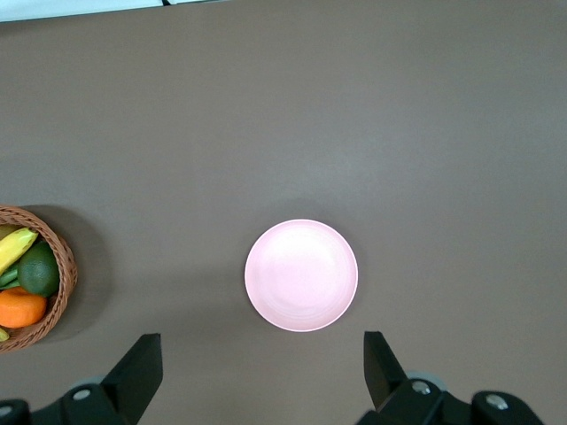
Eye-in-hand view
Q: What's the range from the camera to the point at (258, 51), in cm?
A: About 61.5 cm.
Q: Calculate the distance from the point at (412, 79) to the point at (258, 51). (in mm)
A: About 282 mm.
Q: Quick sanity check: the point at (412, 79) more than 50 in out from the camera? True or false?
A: False.
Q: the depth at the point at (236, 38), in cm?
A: About 61.5 cm.
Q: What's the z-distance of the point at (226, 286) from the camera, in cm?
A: About 61.9 cm.
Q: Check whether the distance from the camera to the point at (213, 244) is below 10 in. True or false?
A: False.
